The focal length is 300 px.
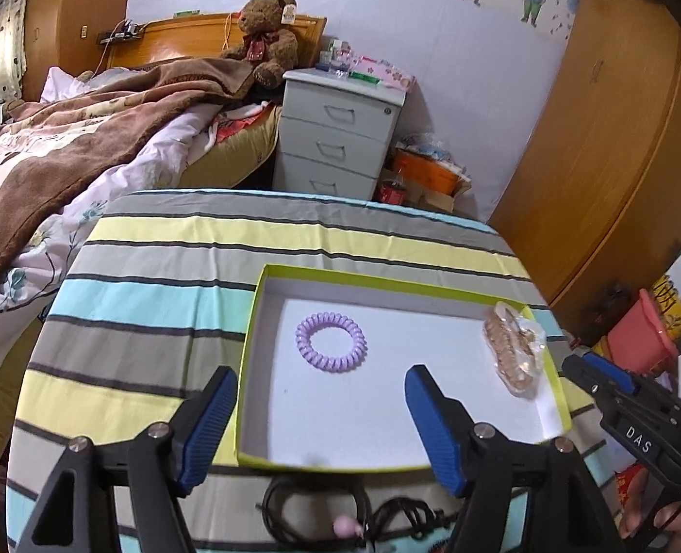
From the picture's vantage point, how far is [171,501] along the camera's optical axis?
44 mm

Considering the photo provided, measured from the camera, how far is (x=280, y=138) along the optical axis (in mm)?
973

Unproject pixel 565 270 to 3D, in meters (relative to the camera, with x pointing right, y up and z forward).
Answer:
(0.644, 0.026, 0.673)

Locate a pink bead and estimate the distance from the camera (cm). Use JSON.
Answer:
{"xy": [346, 524], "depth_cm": 12.9}

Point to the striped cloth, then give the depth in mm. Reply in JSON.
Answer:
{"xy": [169, 298], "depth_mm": 222}

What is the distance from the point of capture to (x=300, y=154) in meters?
1.00

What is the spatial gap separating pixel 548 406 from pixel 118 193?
673mm

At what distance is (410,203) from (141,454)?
1.26 m

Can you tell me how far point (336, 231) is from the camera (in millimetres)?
340

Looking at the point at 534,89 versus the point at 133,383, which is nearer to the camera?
the point at 133,383

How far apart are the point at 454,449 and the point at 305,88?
1.02 m

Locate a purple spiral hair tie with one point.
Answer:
(330, 342)

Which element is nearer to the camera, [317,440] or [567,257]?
[317,440]

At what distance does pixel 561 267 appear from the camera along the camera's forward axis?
2.292ft

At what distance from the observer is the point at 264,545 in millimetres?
117

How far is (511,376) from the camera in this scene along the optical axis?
230 mm

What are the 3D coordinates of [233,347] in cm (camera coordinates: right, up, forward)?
(-7.9, -5.3, 20.7)

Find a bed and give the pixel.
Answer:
(33, 162)

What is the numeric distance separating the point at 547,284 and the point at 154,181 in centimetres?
105.0

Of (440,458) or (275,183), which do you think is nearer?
(440,458)

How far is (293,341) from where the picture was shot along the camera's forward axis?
0.22 metres
